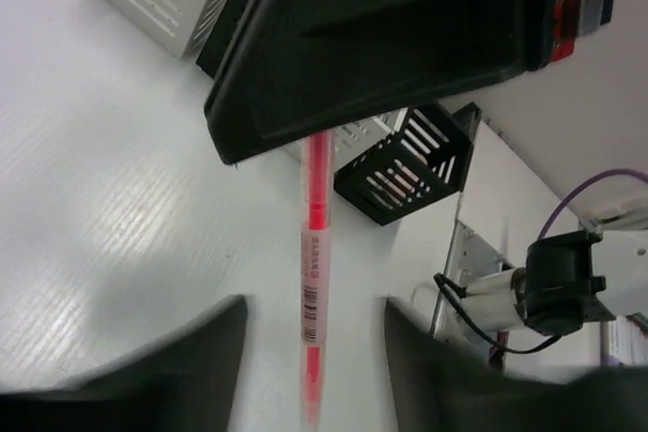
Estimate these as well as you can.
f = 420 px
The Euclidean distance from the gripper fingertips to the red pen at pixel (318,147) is 6 centimeters.
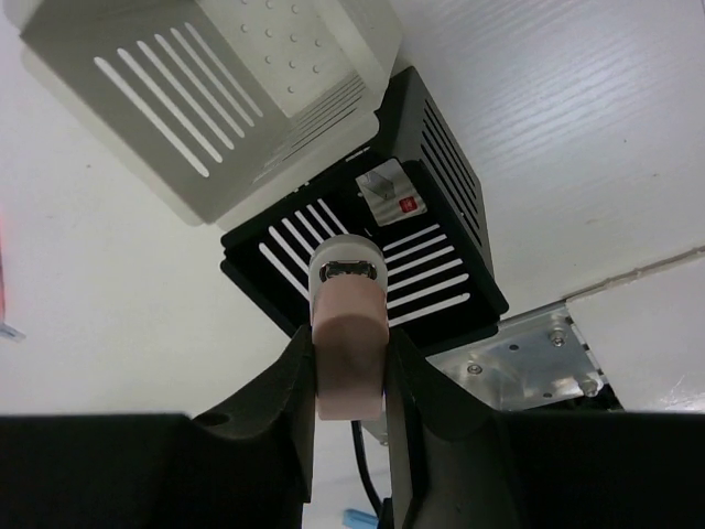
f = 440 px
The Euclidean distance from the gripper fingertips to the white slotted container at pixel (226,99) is 12 centimeters.
